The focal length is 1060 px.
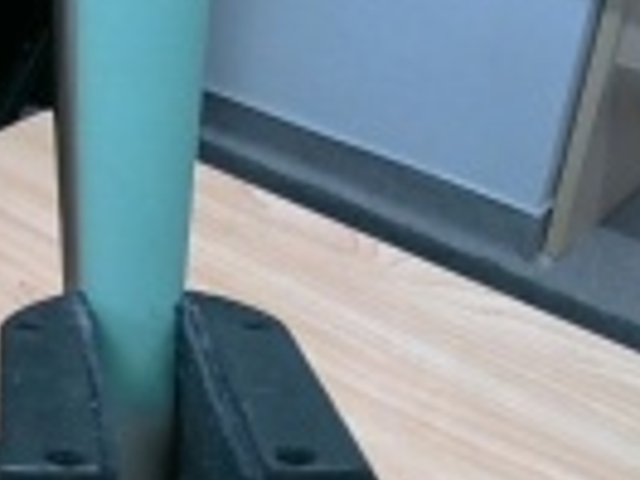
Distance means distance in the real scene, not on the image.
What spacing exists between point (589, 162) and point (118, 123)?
1.690 m

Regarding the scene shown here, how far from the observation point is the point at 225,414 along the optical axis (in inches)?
3.39

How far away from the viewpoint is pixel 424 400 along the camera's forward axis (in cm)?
56.5

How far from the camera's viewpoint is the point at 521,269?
1756mm

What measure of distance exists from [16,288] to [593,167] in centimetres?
128.5

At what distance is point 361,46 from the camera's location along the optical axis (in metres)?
1.797

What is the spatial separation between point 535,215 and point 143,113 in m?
1.700

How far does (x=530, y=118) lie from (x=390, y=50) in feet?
0.799

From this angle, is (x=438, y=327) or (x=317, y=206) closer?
(x=438, y=327)

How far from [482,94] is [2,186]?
1.114 metres

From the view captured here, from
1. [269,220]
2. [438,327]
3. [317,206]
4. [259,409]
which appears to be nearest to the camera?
[259,409]

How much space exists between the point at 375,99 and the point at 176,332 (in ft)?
5.707

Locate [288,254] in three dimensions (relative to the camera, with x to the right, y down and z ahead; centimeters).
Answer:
(-2.1, 0.9, 66.9)

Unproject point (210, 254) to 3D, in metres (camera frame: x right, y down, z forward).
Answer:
(-0.068, 0.009, 0.663)

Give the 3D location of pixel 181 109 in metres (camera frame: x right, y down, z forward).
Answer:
(-0.012, -0.011, 0.090)

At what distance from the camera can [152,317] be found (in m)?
0.099

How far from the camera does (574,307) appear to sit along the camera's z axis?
1680 millimetres

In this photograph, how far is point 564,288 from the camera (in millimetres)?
1716

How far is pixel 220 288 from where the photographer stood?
0.630 metres

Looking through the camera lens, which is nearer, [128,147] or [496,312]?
[128,147]

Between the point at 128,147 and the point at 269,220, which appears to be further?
the point at 269,220

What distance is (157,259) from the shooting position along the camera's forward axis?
9.6cm

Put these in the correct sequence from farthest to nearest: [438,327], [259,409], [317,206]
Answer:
[317,206] > [438,327] > [259,409]
